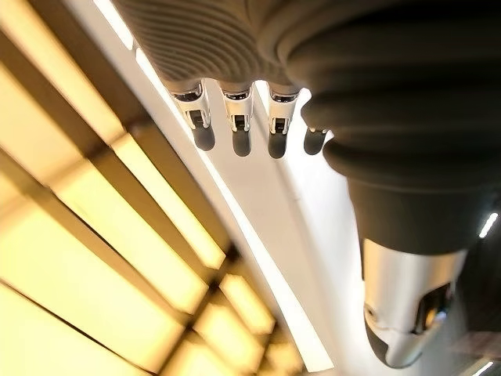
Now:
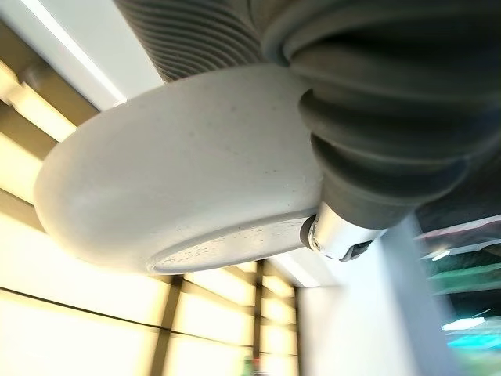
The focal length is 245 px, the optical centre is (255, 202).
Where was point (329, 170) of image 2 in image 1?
moved
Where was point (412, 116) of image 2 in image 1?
on the gripper
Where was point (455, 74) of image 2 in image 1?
on the gripper
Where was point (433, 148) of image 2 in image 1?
on the gripper
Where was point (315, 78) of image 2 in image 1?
on the gripper
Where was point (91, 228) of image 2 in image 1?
out of view
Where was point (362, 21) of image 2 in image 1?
on the gripper
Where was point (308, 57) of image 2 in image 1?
on the gripper
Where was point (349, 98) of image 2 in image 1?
on the gripper
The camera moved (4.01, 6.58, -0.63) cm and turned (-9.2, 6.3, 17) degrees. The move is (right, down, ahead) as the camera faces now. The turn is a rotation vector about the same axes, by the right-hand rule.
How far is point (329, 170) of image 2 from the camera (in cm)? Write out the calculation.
In image 1: it moved, so can't triangulate
Estimated depth ~ 8.4 cm
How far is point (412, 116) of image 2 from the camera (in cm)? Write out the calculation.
In image 1: it moves with the camera, so can't triangulate
Estimated depth ~ 6.2 cm
